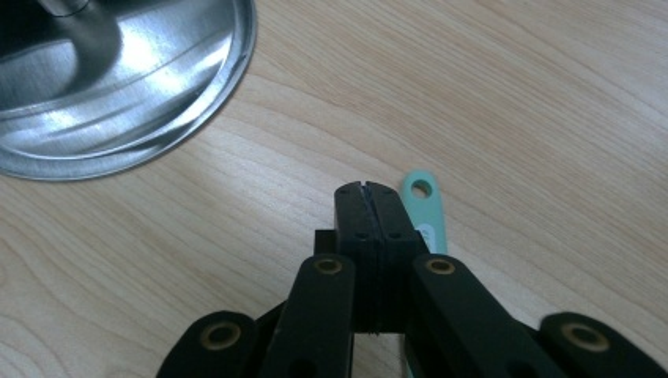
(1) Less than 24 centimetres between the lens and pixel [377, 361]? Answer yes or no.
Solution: Yes.
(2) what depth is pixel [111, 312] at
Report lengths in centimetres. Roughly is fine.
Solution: 12 centimetres from the camera.
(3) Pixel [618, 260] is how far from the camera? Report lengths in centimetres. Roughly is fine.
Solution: It's roughly 13 centimetres from the lens.
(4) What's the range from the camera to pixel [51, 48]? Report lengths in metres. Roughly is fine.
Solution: 0.15 metres, roughly.
